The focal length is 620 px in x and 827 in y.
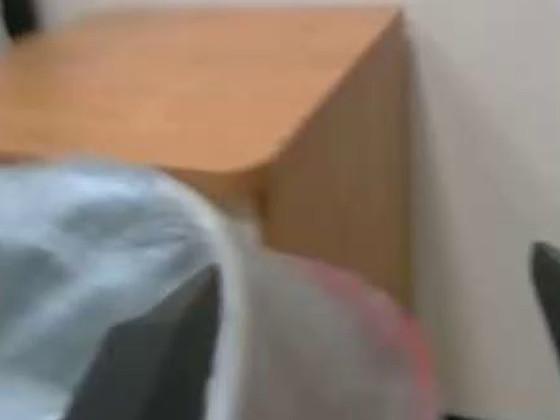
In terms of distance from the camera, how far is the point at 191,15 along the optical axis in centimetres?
69.9

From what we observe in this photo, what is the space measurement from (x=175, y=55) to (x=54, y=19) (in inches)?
12.50

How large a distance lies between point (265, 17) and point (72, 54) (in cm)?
19.3

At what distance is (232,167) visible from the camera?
0.365 meters

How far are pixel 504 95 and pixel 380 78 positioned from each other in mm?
146

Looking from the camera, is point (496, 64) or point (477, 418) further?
point (477, 418)

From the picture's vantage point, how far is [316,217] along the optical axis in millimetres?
437

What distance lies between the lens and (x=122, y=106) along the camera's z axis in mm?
481

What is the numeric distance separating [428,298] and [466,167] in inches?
5.32

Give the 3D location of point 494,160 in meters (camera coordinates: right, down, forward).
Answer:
(0.227, -0.040, 0.641)

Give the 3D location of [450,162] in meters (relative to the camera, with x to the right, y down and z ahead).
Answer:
(0.186, -0.039, 0.662)

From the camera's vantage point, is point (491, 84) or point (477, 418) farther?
point (477, 418)

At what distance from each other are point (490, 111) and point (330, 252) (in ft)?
0.846

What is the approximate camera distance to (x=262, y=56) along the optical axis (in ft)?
1.769

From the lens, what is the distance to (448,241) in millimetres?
694

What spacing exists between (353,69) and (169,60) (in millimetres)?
172

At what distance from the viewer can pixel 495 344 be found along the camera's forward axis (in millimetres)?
711

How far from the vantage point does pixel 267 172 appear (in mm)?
367

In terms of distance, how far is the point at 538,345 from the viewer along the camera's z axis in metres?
0.686

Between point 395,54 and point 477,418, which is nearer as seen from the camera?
point 395,54

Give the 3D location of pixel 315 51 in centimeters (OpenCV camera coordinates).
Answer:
(3.2, -10.1, 53.5)
